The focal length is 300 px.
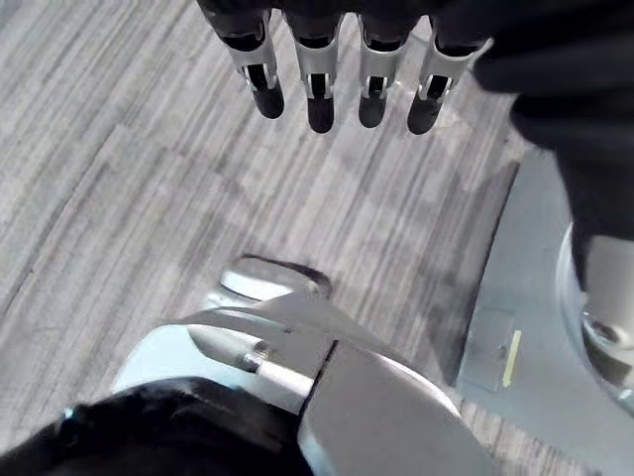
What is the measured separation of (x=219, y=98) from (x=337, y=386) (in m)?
0.652

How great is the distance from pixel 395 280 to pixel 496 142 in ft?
1.473

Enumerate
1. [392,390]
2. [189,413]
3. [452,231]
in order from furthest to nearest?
[452,231], [392,390], [189,413]

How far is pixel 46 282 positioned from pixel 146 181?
23.1 cm

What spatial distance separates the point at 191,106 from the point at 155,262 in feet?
1.038

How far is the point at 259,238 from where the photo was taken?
1.907 feet

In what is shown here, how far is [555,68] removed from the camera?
3.31 inches

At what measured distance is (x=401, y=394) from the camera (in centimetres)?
13.1

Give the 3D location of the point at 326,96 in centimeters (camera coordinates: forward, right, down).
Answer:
(13.1, 0.0, -6.5)

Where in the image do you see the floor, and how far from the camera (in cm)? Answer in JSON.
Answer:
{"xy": [149, 198], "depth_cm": 55.1}

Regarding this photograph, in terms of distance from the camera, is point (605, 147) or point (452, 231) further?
point (452, 231)

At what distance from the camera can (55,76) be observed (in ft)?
1.820

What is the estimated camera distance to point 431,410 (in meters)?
0.133

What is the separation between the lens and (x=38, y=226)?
506 mm

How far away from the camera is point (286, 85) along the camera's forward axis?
0.653 m

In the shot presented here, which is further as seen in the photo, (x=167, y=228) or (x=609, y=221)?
(x=167, y=228)

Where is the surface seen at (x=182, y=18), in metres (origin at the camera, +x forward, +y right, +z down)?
(0.630, -0.301, -0.478)

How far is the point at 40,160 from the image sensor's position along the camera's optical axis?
1.719 feet
